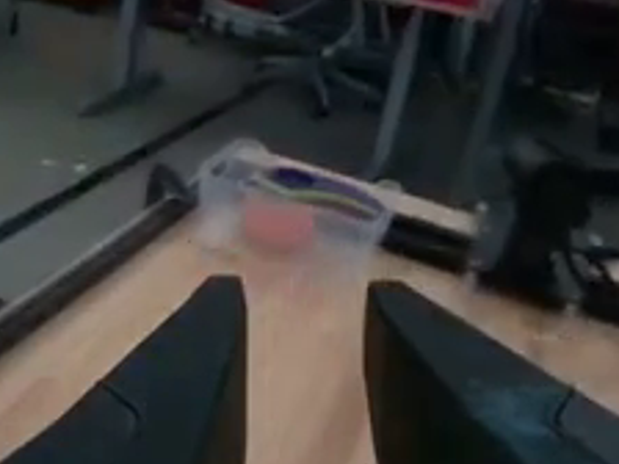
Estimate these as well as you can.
Input: For my depth test, please say which of pixel (178, 42) and pixel (515, 12) is the farther object.
Output: pixel (178, 42)
Input: Tell me the distance from the camera to pixel (233, 167). I need it in meters. Digits only.
Output: 0.96
Input: Checking: how far is pixel (178, 42) from pixel (515, 12)? I need it in meters. Digits only.
Output: 2.43
Input: Depth of pixel (418, 186) from the viewer? I need it in meters. Digits only.
Output: 3.47
Input: What's the camera depth reading for pixel (435, 451)? I need it in meters. Digits only.
Output: 0.09
Input: Which one is farther, camera-wise: pixel (109, 122) or pixel (100, 261)?
Output: pixel (109, 122)
Input: Straight-line distance, pixel (435, 451) to pixel (109, 122)? I need it in meters. Digits only.
Output: 3.76
